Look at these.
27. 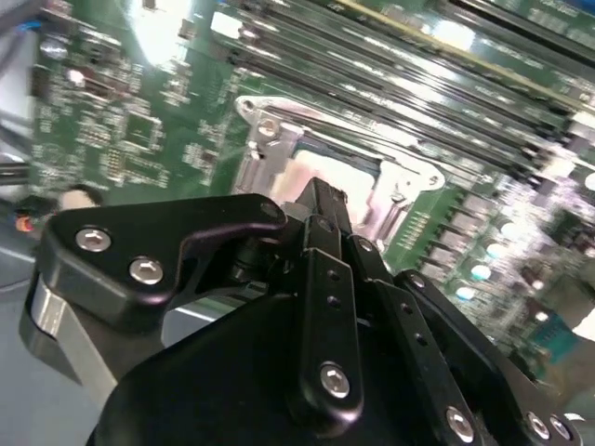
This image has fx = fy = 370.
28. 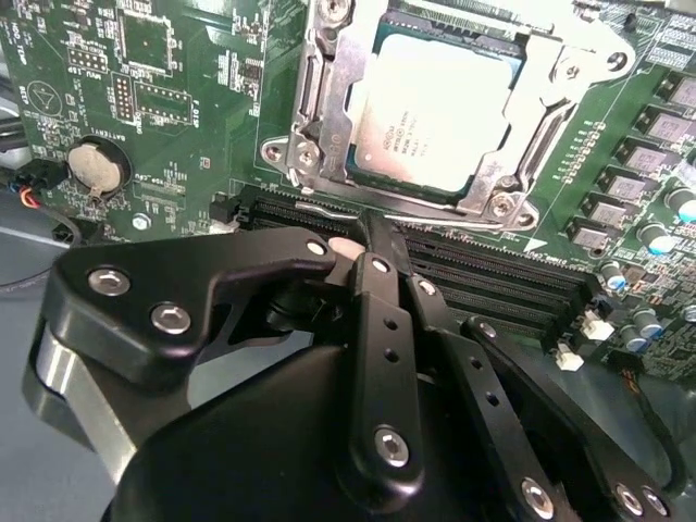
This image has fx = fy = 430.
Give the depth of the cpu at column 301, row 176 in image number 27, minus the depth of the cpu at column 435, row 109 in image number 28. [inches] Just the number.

1.7

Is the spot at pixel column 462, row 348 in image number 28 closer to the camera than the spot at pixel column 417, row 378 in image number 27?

no

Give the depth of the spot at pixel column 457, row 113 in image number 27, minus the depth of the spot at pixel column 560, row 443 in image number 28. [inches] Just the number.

2.8

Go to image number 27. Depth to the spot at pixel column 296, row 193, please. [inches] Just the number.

7.0

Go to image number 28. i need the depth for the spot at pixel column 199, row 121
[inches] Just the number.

6.0

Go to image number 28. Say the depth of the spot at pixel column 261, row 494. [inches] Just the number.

2.2

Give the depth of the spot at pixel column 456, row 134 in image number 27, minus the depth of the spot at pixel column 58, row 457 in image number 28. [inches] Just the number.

1.6

